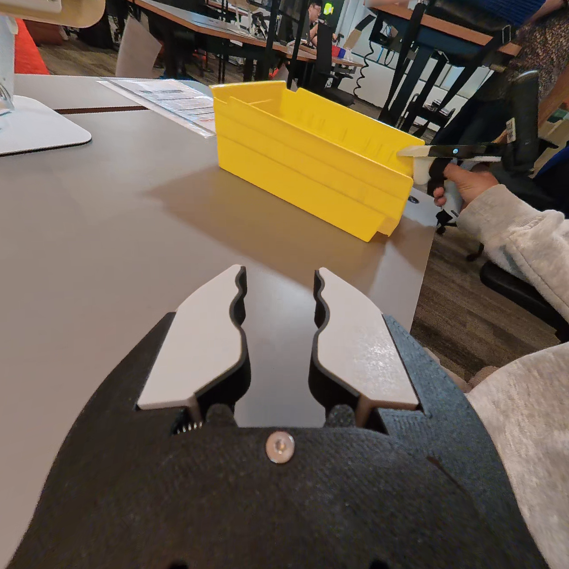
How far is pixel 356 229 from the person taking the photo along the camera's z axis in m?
0.340

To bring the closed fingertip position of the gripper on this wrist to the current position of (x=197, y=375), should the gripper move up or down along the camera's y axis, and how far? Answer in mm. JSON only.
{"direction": "down", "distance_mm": 36}

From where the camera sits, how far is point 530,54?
4.068 ft

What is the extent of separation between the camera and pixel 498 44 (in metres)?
1.038

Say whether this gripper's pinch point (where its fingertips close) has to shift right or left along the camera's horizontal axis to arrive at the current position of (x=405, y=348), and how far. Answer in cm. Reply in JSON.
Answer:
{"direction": "right", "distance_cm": 4.1}

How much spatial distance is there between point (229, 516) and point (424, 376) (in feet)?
0.191

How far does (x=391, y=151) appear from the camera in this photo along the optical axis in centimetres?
41.9

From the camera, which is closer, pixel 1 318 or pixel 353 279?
pixel 1 318

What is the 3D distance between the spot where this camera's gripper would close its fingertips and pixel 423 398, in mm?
98

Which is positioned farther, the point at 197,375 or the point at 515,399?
the point at 515,399

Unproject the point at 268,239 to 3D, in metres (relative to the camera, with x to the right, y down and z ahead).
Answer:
(-0.019, -0.056, 0.295)

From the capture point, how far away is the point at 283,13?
1.016m

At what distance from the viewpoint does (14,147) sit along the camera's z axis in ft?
0.915

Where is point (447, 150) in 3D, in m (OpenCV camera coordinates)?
(0.244, -0.201, 0.359)

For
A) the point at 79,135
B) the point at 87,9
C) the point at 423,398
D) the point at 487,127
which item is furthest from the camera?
the point at 487,127

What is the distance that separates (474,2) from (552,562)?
179.9 cm

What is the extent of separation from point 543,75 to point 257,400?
2.136 metres

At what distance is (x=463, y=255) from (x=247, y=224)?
228.8 cm

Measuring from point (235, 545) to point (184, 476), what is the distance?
0.048ft

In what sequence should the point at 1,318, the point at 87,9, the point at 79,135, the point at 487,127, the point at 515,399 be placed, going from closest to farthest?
the point at 1,318
the point at 515,399
the point at 87,9
the point at 79,135
the point at 487,127

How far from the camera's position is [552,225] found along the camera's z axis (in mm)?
340

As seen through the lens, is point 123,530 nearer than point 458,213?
Yes

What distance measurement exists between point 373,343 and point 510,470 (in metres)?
0.205

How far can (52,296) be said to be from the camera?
0.181 m

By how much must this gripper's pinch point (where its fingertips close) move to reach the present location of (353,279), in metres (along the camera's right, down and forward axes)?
(0.083, 0.003, 0.141)

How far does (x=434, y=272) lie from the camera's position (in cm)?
170.5

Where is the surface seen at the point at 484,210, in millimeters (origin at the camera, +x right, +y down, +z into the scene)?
(316, -117, 377)
